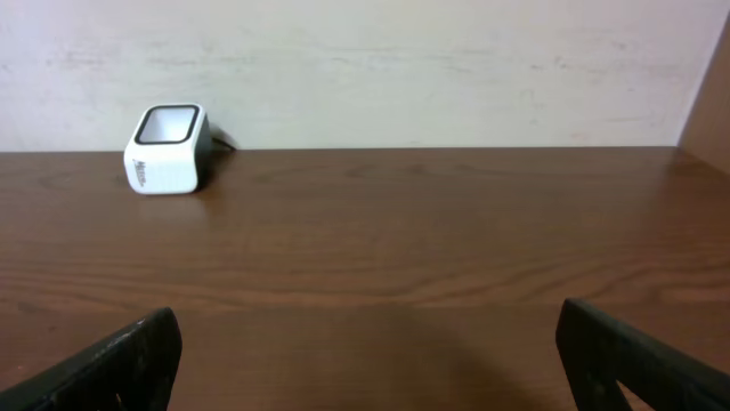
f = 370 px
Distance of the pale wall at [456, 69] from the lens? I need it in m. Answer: 0.546 m.
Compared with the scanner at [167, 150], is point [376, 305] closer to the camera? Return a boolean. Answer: True
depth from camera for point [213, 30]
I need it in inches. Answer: 20.3 in.
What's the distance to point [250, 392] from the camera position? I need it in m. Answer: 0.251 m.
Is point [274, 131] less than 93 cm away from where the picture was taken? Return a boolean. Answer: True
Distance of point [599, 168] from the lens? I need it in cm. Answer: 54.0 cm.
